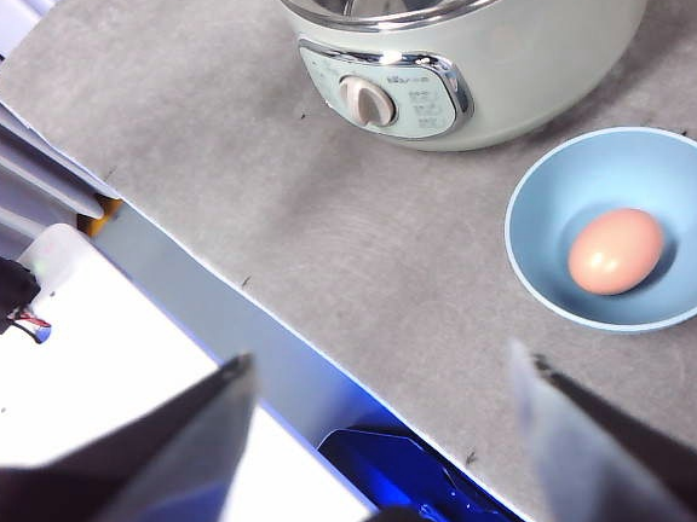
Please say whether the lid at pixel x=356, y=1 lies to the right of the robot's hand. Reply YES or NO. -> NO
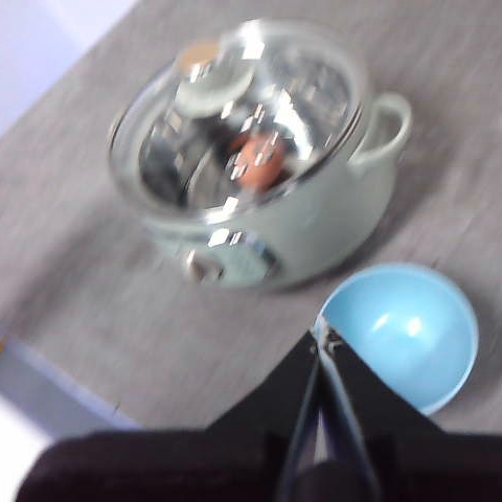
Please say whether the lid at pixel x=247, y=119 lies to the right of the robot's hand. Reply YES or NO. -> NO
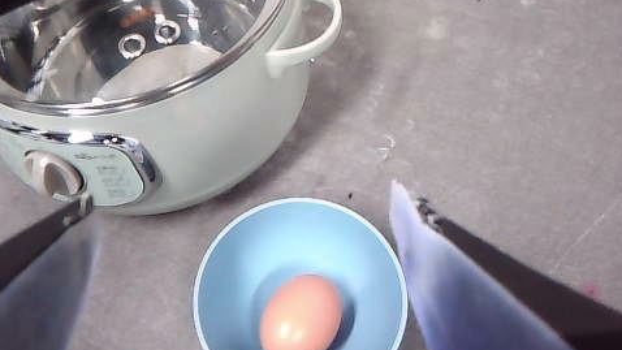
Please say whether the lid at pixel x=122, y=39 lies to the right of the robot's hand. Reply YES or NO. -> NO
